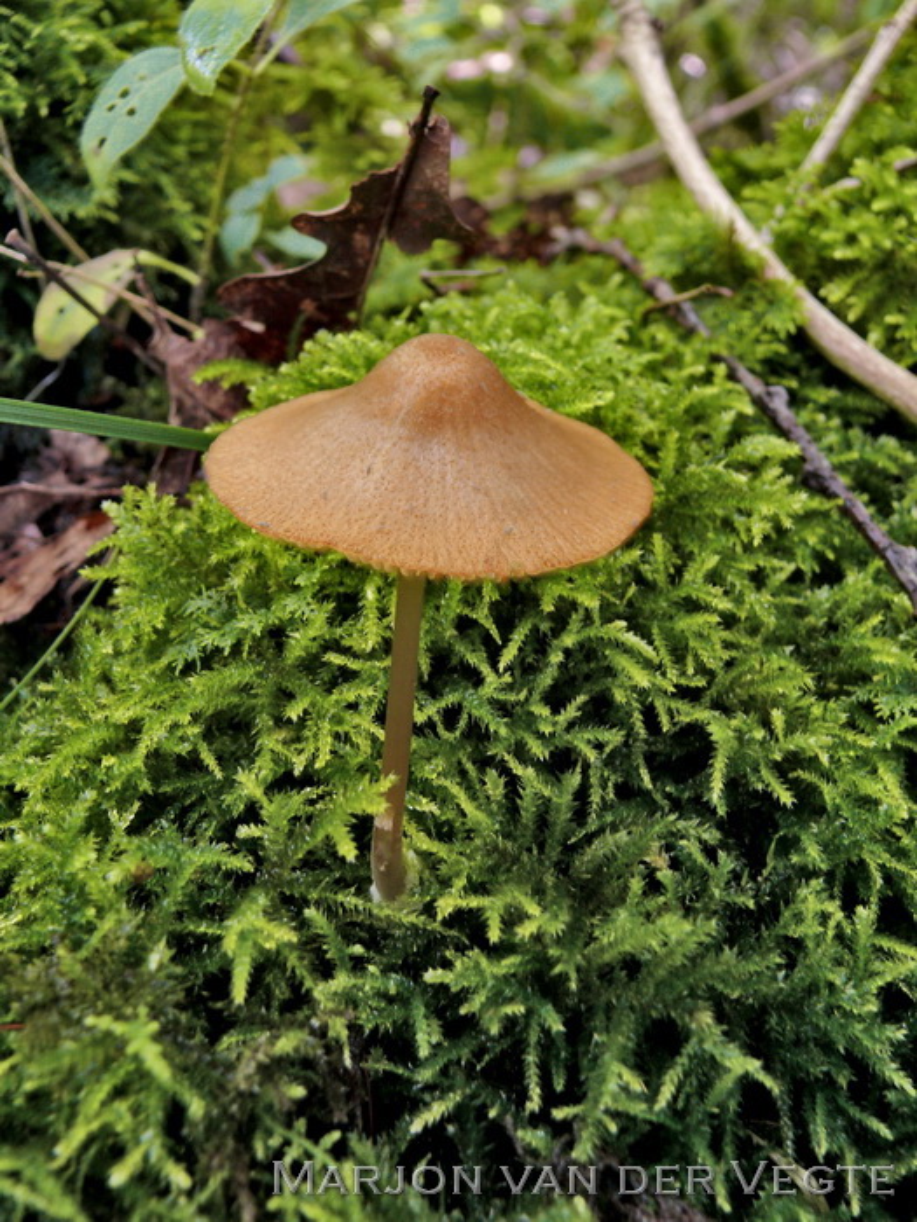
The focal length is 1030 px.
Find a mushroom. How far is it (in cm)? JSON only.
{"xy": [427, 498], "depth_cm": 8.3}
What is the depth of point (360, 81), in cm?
18.8
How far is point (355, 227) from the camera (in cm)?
12.9
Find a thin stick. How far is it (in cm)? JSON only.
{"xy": [710, 117], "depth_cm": 21.6}
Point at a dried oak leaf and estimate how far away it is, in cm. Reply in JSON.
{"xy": [351, 247], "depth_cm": 13.0}
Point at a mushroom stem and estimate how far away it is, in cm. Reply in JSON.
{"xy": [397, 741], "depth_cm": 9.6}
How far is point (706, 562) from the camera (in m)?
0.112
